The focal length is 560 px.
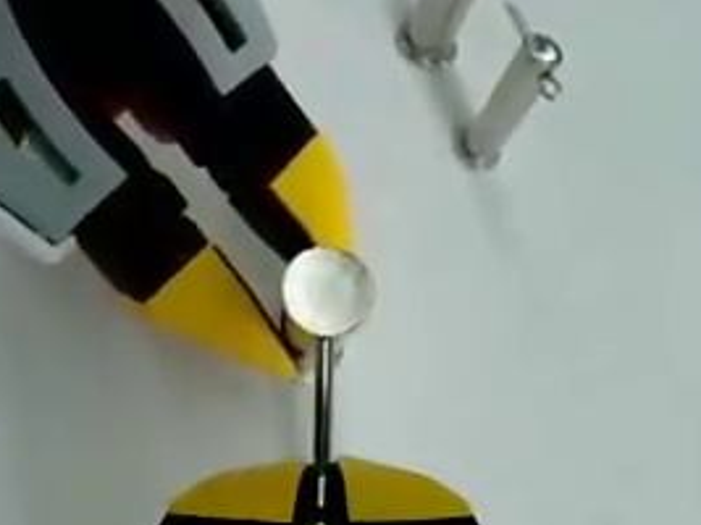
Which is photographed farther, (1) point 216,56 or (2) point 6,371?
(2) point 6,371

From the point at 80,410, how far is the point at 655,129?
269mm

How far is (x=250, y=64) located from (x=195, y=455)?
115 mm

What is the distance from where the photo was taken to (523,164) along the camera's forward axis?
214mm

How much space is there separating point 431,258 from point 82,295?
0.12 m

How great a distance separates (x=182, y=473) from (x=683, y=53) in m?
0.32

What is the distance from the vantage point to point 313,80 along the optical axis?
0.21 m

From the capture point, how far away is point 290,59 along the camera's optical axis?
0.21 meters

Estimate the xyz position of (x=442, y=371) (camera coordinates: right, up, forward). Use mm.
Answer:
(31, -36, 181)

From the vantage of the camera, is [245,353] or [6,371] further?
[6,371]

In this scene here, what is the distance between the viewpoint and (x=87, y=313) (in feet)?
0.55

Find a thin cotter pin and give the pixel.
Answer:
[324,400]

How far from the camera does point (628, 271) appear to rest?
206 mm

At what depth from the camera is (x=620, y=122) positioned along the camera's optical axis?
0.23 meters

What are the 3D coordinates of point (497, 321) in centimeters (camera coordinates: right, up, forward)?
(5.2, -2.1, 19.0)

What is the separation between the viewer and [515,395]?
182 mm

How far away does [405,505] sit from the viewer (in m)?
0.09

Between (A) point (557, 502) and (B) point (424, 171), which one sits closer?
(A) point (557, 502)
